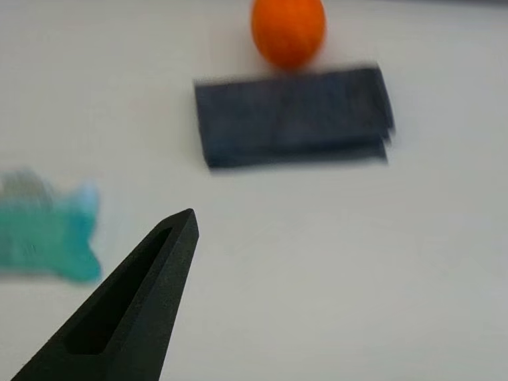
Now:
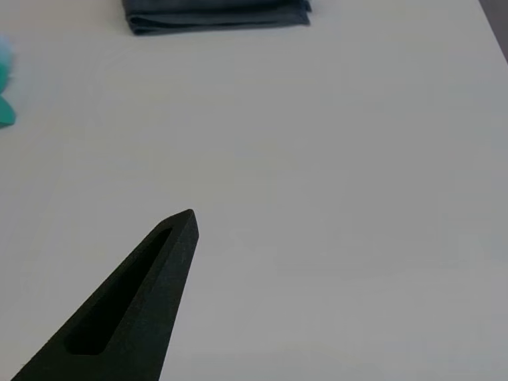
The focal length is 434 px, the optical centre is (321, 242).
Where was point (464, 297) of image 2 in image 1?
out of view
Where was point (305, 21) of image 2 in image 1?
[382, 156]
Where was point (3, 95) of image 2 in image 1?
[91, 245]
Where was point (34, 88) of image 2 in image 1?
[117, 236]
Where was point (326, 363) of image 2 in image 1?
out of view
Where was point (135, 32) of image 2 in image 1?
[212, 167]
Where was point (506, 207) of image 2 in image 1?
out of view
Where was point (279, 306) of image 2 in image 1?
out of view
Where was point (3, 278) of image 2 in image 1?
out of view
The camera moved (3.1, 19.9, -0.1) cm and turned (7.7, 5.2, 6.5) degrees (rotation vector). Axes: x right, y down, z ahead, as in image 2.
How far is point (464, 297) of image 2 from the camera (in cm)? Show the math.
Same point in image 1: out of view, so can't triangulate
Estimated depth ≈ 32.6 cm
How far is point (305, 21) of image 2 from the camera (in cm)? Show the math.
Same point in image 1: (382, 156)
Lens distortion: small
Corrected for the turn = (382, 156) rotated by (-7.7, -5.2, -6.5) degrees = (335, 212)
Shift in y = 212 - 21 = 191 px
Pixels from centre = 212 - 242 = -30 px
Depth = (focal length * move down - pixels from centre * move ahead) / shift = (434 * 19.9 - (-30) * (-0.1)) / 191 = (8636.6 - 3) / 191 = 8633.6 / 191 = 45.2 cm
